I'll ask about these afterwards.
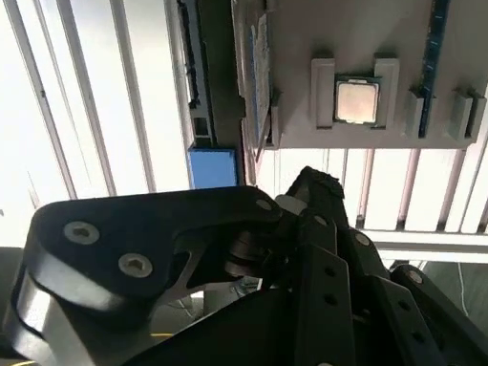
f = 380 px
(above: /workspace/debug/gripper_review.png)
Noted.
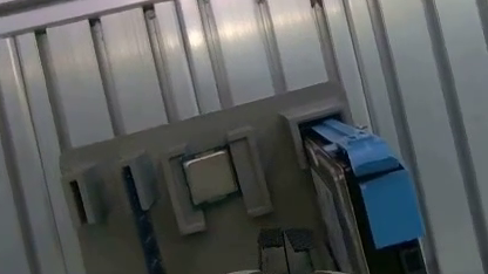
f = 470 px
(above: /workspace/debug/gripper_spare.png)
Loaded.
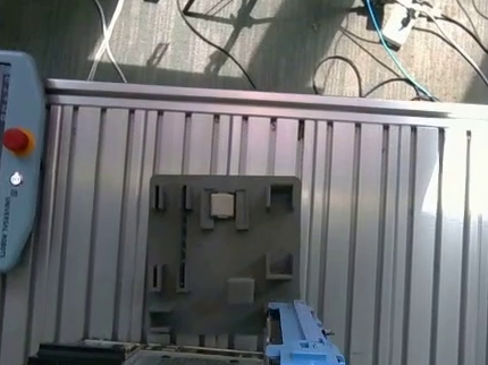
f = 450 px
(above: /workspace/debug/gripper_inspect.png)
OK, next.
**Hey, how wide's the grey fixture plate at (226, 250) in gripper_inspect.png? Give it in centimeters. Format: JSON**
{"estimate_cm": 20.4}

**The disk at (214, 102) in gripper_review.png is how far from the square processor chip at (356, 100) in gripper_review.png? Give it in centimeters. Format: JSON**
{"estimate_cm": 16.2}

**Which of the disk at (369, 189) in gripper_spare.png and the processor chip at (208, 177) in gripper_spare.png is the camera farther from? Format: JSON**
{"estimate": "processor chip"}

